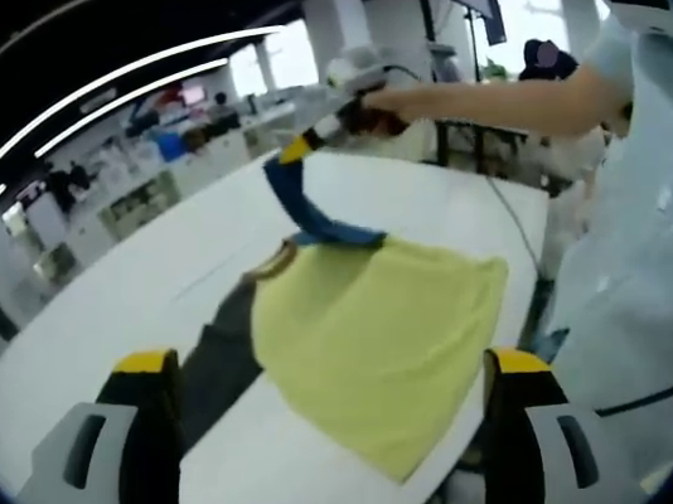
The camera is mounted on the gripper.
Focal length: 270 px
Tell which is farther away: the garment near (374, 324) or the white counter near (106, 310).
The white counter.
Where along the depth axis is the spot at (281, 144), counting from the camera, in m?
2.260 m.
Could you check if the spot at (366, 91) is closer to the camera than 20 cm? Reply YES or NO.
NO.
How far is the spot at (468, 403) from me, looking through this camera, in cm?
25.0 cm.
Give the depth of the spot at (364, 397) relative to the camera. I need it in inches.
11.3 in.
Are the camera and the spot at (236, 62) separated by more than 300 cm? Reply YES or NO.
YES.
